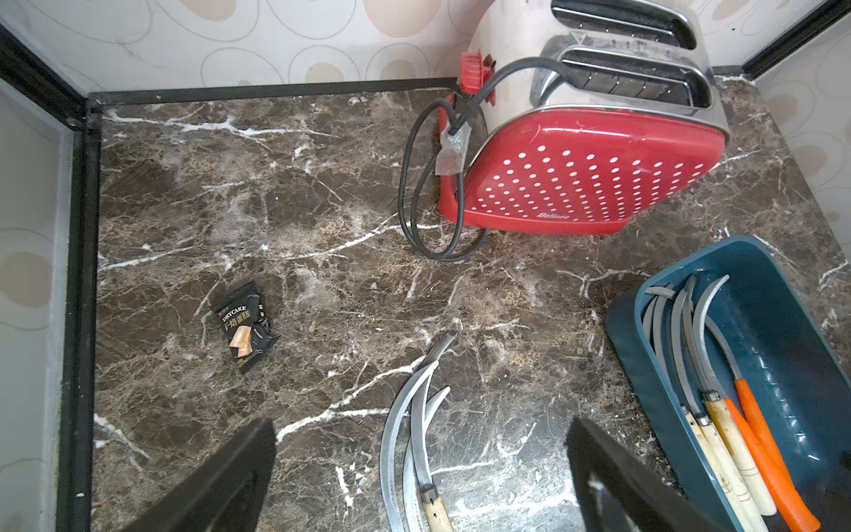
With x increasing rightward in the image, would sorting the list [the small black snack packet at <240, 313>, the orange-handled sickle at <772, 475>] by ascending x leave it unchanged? Yes.
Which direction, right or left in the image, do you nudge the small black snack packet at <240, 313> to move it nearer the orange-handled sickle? Right.
